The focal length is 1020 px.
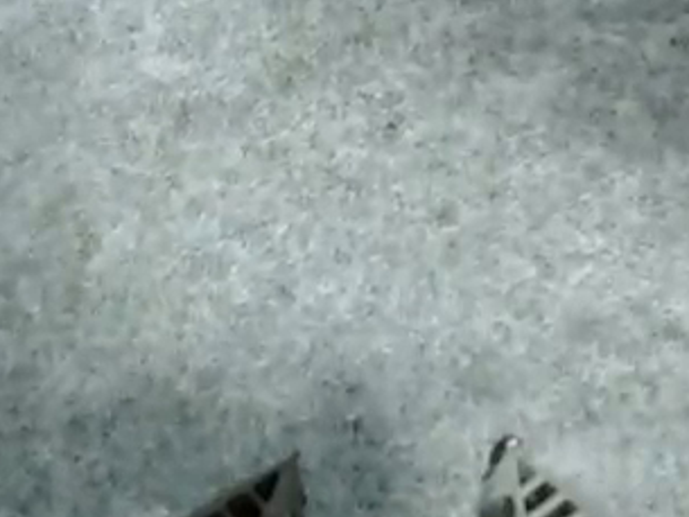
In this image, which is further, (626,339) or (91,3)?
(91,3)

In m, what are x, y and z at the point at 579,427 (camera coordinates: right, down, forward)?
(0.035, 0.025, 0.149)

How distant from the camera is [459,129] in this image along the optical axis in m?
0.167

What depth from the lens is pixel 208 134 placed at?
0.581 ft

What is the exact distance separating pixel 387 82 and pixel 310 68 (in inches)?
0.54

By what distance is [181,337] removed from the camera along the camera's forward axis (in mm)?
166

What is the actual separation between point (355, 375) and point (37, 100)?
79 millimetres

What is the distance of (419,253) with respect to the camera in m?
0.162

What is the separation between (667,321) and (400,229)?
4.3 centimetres

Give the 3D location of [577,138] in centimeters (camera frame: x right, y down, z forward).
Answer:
(3.7, -1.9, 16.3)

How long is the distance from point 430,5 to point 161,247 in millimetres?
61

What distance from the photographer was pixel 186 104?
0.590ft

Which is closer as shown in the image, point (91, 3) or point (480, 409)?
point (480, 409)

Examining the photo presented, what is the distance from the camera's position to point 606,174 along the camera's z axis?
16.0cm

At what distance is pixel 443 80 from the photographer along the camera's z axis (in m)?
0.171

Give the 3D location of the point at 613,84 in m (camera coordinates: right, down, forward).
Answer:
(0.043, -0.027, 0.164)

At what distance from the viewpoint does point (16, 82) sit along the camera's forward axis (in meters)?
0.189

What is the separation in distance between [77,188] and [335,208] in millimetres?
46

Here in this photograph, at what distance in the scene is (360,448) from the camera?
0.506ft
